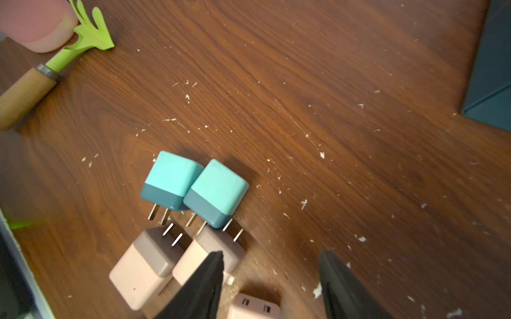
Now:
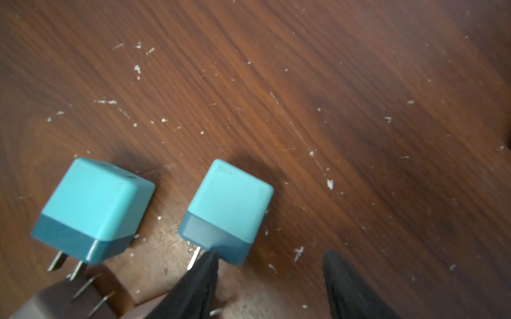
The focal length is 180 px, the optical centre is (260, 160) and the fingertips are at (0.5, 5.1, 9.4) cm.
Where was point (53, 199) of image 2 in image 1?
[150, 174]
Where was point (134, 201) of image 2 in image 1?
[194, 173]
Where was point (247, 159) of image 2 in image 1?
[262, 145]
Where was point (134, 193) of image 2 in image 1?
[195, 167]
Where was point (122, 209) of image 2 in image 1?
[188, 177]
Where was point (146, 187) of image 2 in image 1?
[200, 166]
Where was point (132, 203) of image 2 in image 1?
[194, 174]
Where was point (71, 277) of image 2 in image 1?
[160, 222]
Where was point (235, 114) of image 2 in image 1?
[252, 116]
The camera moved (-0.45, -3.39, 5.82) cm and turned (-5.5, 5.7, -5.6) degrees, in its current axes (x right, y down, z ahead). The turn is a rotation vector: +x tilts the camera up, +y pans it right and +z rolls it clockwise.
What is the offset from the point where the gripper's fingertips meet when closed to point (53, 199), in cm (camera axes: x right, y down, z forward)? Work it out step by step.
Same point in image 1: (150, 174)
Lens distortion: small
Without the rotation = (150, 174) rotated by (5.5, -5.7, 5.6) degrees = (124, 145)
Parallax in x = 124 - 53 = 71 px
Pixels from centre = 124 - 260 = -136 px
Depth = (focal length * move right - pixels from centre * move ahead) / parallax = (180 * (-0.45) - (-136) * 5.82) / 71 = (-81 - (-791.52)) / 71 = 710.52 / 71 = 10.0 cm
Right of the camera = (x - centre x) * depth / focal length = (53 - 260) * 10.0 / 180 = -11.5 cm
Down from the camera = (y - centre y) * depth / focal length = (199 - 160) * 10.0 / 180 = 2.2 cm
Offset = (right, down, depth) - fingertips = (-11.5, 2.2, 10.0) - (0.5, 5.1, 9.4) = (-12.0, -2.9, 0.6) cm
Is that point where the fingertips would close? no
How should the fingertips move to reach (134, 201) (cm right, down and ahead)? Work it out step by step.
Same point in image 1: (194, 173)
Lens distortion: small
Without the rotation = (194, 173) rotated by (5.5, -5.7, 5.6) degrees = (173, 148)
Parallax in y = 148 - 201 = -53 px
Pixels from centre = 148 - 160 = -12 px
Depth = (focal length * move down - pixels from centre * move ahead) / parallax = (180 * (-3.39) - (-12) * 5.82) / (-53) = (-610.2 - (-69.84)) / (-53) = -540.36 / (-53) = 10.2 cm
Right of the camera = (x - centre x) * depth / focal length = (134 - 260) * 10.2 / 180 = -7.1 cm
Down from the camera = (y - centre y) * depth / focal length = (201 - 160) * 10.2 / 180 = 2.3 cm
Offset = (right, down, depth) - fingertips = (-7.1, 2.3, 10.2) - (0.5, 5.1, 9.4) = (-7.6, -2.8, 0.8) cm
Is that point where the fingertips would close? no
